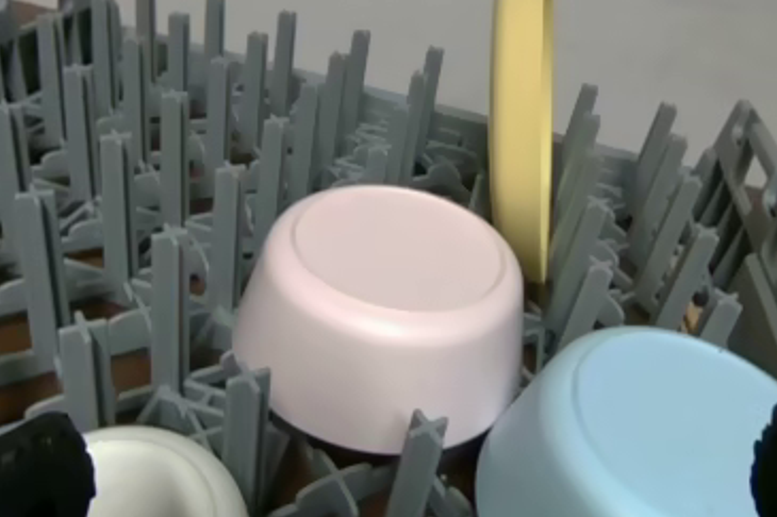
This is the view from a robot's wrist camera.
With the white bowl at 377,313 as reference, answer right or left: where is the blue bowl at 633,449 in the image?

right

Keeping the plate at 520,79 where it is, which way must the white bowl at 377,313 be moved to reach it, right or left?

right

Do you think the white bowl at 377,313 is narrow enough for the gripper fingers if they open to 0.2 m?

Yes.

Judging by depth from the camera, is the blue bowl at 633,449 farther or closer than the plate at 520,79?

closer

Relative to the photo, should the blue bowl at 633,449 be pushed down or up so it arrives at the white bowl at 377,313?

up

